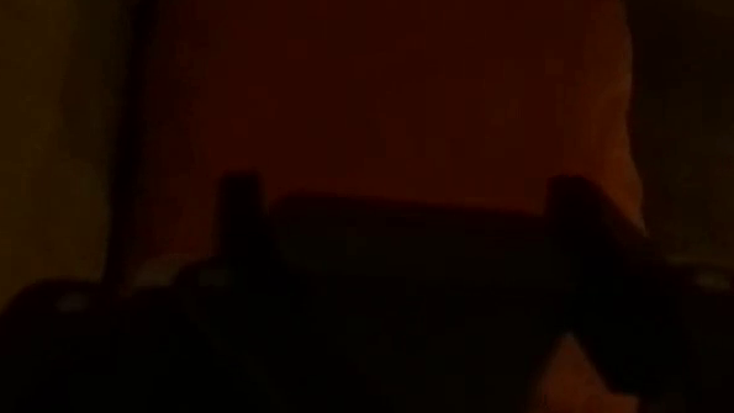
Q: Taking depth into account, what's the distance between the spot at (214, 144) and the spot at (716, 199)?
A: I get 41.0 cm.
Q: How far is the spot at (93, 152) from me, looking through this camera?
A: The spot at (93, 152) sits about 59.8 cm away.
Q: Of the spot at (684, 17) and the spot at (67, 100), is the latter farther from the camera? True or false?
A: false
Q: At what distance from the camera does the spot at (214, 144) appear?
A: Depth: 62.4 cm.
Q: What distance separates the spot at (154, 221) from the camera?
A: 62.0 cm from the camera.
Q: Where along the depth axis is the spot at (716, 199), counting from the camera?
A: 77.2 cm or so.
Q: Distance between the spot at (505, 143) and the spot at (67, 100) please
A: Somewhere around 29.2 cm.
